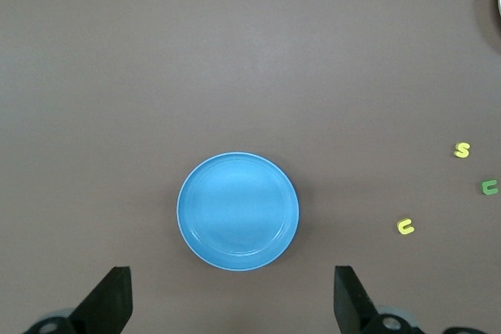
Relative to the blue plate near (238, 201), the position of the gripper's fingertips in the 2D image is lower.
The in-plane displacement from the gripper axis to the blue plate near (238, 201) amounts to 1.9 centimetres to the left and 7.1 centimetres down.
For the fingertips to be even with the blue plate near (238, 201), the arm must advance 40.6 centimetres.
